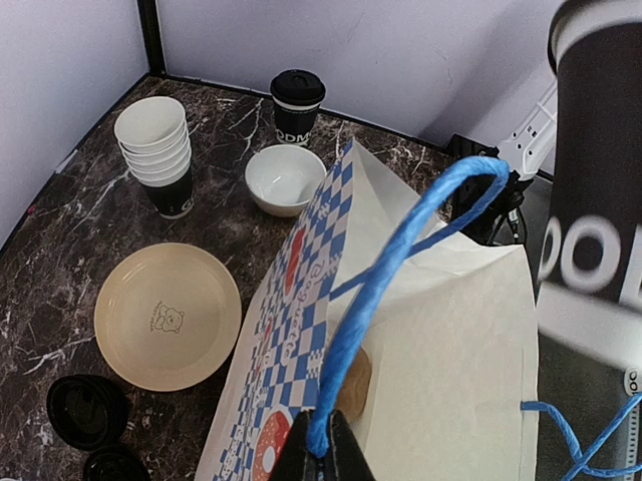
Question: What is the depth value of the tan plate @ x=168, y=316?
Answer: 41.7 cm

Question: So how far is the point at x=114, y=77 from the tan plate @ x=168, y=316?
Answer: 54.7 cm

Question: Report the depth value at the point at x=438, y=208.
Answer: 56.2 cm

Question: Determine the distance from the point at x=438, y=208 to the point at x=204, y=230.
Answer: 38.5 cm

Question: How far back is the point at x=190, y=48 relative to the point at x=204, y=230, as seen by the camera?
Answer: 18.6 cm

